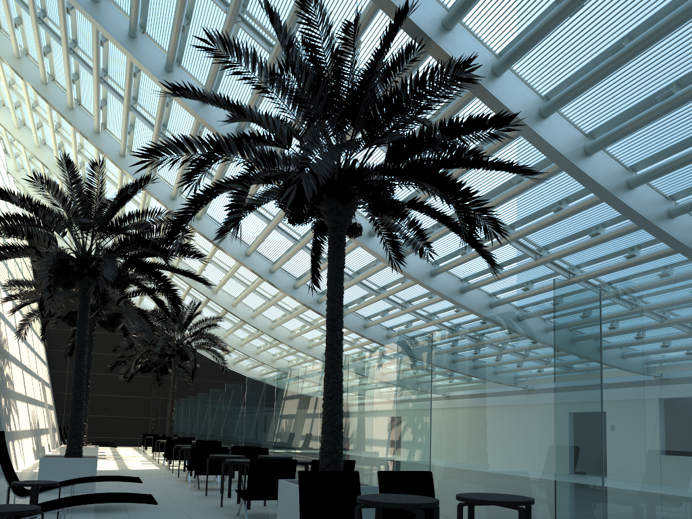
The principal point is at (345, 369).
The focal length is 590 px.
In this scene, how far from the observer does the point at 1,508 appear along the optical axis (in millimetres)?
5371

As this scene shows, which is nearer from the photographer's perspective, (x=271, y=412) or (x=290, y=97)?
(x=290, y=97)

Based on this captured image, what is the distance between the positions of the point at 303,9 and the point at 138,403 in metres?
31.6

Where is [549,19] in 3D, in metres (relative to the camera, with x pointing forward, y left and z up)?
(7.44, -2.57, 4.41)

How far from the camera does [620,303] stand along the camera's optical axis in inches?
195

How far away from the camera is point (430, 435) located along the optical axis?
25.0 ft

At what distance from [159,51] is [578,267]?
10291mm

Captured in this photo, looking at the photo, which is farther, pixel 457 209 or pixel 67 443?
pixel 67 443

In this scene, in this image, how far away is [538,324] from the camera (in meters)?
5.86

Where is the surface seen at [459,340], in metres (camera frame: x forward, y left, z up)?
(7.15, -1.38, 0.35)

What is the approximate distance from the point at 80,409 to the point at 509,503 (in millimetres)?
9542

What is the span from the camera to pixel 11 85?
1998 cm

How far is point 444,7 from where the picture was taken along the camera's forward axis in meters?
8.41

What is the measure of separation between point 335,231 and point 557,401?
4.17m

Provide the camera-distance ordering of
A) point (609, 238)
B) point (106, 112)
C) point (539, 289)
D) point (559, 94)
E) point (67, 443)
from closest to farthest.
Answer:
point (559, 94), point (609, 238), point (67, 443), point (539, 289), point (106, 112)

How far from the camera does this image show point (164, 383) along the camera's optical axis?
3616cm

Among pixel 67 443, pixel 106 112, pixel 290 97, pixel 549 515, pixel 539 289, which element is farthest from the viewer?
pixel 106 112

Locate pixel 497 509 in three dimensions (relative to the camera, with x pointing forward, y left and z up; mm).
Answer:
(6269, -1607, -1490)

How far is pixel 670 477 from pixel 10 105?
2430 centimetres

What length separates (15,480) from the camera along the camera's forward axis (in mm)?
8911

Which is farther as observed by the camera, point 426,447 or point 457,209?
point 426,447

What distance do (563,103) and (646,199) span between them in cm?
230

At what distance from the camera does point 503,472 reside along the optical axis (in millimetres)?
6210
